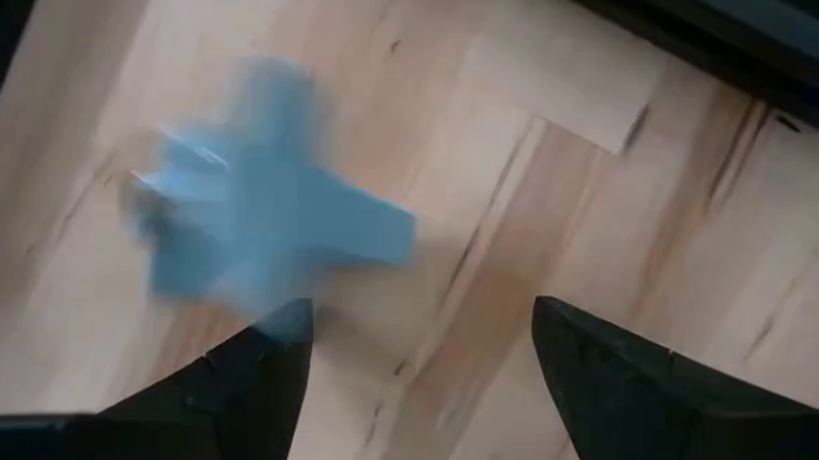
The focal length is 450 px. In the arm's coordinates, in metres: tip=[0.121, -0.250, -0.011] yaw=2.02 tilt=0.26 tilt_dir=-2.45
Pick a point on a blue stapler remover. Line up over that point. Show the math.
Blue stapler remover: pixel (263, 197)
Spot straight below the gripper: (432, 309)
Gap right in the picture ≈ -0.041 m
Gap up in the picture ≈ 0.028 m
Picture right, in the arm's axes = (cos(yaw), sin(yaw)) = (cos(2.02), sin(2.02)) = (-0.434, 0.901)
Picture up, in the arm's axes = (-sin(yaw), cos(yaw)) = (-0.901, -0.434)
Move = gap right × picture right + gap up × picture up = -0.041 × (-0.434, 0.901) + 0.028 × (-0.901, -0.434) = (-0.007, -0.049) m
Target = tip + move = (0.121, -0.250) + (-0.007, -0.049) = (0.114, -0.299) m
Distance to move = √((-0.007)² + (-0.049)²) = 0.049 m
Lined up already (within 0.02 m)? 0.049 ≥ 0.02, so no
